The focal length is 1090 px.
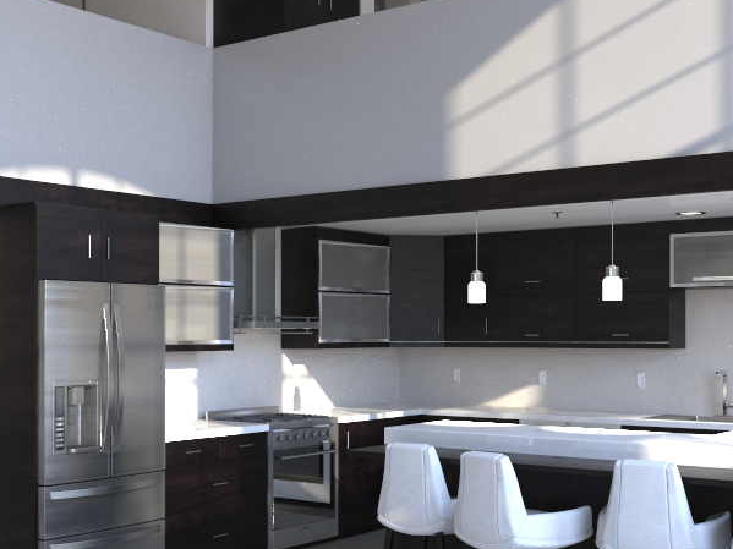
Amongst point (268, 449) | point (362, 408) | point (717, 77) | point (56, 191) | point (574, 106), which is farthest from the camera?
point (362, 408)

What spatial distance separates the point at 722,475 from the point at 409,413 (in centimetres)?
395

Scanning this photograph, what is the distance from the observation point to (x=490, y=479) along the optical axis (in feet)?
15.8

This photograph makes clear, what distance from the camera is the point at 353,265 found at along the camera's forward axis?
8397 mm

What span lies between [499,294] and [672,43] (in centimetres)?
318

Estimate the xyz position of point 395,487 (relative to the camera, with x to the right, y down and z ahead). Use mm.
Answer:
(143, 1038, 5260)

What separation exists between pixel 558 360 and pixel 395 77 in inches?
116

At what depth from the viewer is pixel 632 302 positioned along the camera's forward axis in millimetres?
7874

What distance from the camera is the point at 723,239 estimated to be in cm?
750

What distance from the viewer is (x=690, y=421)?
7281mm

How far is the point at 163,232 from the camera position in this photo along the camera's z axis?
6.83m

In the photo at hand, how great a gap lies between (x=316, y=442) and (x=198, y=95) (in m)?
2.55

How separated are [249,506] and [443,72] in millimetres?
2987

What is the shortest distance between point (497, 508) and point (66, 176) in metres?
3.49

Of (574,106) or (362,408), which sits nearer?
(574,106)

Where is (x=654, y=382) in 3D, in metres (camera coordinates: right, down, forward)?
(2.15, 0.81, 8.10)

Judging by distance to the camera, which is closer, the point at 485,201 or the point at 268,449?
the point at 485,201

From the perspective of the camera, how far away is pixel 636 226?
7886 millimetres

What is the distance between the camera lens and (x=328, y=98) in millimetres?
7084

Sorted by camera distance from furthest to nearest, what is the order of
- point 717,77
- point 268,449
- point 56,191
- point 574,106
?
1. point 268,449
2. point 56,191
3. point 574,106
4. point 717,77

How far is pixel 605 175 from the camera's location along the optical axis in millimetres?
5872

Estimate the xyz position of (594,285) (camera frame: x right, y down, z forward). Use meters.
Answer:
(1.69, 0.08, 8.06)
